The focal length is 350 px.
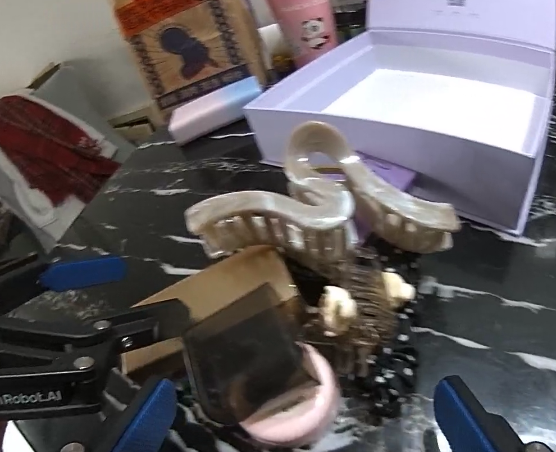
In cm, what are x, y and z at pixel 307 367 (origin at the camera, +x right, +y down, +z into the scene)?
(1.1, 5.7, 13.0)

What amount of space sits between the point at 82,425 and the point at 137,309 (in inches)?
5.05

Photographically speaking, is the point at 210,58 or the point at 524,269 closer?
the point at 524,269

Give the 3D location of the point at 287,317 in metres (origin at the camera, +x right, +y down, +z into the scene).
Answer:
(0.004, 0.041, 0.153)

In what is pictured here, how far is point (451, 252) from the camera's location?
0.613 feet

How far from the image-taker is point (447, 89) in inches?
12.65

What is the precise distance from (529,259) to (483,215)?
41 mm

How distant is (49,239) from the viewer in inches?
31.66

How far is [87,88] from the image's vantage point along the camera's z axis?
105.9 centimetres

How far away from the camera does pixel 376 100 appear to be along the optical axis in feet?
1.117

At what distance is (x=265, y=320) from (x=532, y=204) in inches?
7.65

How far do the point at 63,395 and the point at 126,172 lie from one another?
1.265 ft

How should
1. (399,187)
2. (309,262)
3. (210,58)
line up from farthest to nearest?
(210,58), (399,187), (309,262)

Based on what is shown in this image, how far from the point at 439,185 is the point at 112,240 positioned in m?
0.297

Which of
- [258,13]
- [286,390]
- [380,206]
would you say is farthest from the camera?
[258,13]

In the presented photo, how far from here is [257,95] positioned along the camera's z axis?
0.387 m

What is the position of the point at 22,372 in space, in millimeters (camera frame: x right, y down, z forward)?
(-90, 45, 87)

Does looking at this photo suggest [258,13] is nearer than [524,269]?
No

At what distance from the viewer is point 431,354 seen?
0.149 meters

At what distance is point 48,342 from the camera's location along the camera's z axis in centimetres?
10.5

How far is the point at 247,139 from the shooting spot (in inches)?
14.49

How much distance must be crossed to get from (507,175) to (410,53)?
0.268 m

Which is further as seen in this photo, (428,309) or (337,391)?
(428,309)
